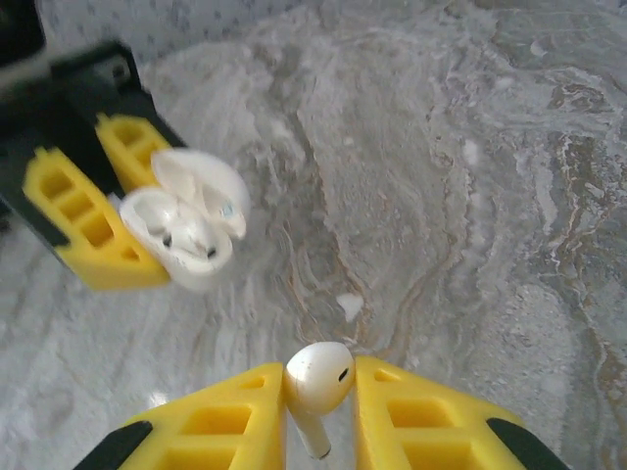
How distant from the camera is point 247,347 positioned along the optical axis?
26.2cm

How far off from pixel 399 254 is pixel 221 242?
0.173 m

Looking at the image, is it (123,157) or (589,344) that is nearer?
(123,157)

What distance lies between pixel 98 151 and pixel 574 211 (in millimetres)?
306

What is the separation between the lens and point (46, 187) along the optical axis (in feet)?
0.478

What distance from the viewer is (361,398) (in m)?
0.073

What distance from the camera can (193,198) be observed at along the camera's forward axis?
145mm

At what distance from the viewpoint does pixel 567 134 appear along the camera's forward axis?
1.060ft

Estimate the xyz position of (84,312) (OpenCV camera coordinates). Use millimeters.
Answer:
(-189, 64, 310)

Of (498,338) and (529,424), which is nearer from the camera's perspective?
(529,424)

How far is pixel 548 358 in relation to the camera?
0.220 m

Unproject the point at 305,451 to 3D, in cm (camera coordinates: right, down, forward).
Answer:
(-0.6, 12.3, 21.6)

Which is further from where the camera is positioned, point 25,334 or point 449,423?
point 25,334

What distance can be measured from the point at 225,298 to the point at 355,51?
0.359 m

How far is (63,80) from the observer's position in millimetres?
165

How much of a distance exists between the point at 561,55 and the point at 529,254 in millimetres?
261

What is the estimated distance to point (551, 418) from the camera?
20.2 cm

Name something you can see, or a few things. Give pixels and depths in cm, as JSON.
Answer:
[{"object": "case", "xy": [186, 223], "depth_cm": 14.0}]
